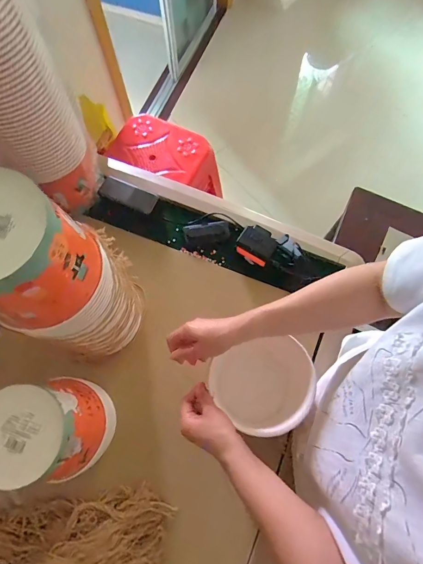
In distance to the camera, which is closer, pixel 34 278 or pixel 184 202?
pixel 34 278

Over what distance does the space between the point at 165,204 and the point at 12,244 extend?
17.69 inches

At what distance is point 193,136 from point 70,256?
0.790 m

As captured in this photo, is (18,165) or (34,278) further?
(18,165)

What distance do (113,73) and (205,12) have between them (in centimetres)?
136.5

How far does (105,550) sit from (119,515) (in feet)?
0.157

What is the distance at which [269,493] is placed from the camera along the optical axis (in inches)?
15.50

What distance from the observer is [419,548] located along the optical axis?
230 mm

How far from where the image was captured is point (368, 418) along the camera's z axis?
1.098ft

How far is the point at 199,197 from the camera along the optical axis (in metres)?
0.761

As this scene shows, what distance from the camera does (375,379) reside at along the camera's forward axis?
344 mm

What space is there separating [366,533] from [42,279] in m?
0.390

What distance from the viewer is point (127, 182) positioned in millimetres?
755

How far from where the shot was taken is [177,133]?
105.1 centimetres

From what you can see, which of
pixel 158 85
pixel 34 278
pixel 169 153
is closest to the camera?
pixel 34 278

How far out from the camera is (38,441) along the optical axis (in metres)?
0.445

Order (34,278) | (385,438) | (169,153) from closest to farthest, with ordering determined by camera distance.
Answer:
(385,438)
(34,278)
(169,153)

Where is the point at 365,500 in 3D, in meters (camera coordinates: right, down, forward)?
(0.139, 0.197, 0.290)

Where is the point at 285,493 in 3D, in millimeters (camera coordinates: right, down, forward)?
(90, 258, 394)

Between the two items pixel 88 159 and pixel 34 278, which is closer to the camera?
pixel 34 278

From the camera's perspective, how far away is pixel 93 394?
56.5cm

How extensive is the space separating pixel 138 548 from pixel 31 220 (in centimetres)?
52.6

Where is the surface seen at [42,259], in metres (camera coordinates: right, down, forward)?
(-0.171, -0.023, 0.340)
